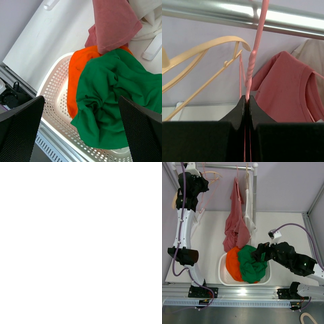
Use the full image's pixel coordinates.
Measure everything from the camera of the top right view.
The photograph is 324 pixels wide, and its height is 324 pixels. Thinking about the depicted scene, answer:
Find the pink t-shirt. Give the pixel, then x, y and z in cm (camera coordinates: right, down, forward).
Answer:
[288,87], at (12.3, 1.9, 35.2)

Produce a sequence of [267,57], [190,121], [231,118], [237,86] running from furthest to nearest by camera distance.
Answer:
1. [237,86]
2. [267,57]
3. [231,118]
4. [190,121]

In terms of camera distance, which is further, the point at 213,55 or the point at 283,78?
the point at 213,55

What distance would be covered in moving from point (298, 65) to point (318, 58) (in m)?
0.087

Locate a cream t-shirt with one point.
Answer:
(322, 57)

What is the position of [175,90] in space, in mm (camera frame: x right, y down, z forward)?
(-265, 39, 529)

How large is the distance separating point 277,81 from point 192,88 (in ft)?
1.095

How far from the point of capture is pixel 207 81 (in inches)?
19.49

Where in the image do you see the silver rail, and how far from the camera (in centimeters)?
(301, 20), 10.2 centimeters

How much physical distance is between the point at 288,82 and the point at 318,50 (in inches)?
4.73

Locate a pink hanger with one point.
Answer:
[251, 67]

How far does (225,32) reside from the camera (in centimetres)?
35.0

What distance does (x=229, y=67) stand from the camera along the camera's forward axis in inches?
18.01

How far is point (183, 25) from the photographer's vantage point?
0.322 m

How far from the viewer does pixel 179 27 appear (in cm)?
32.4

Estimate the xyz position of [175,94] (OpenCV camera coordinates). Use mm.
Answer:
(-272, 53, 545)

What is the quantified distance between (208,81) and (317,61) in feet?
1.202

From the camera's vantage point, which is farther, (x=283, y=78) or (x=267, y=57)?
(x=267, y=57)

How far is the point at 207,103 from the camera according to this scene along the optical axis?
0.630m

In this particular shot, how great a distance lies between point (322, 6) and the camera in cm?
32.1

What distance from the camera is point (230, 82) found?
530 millimetres
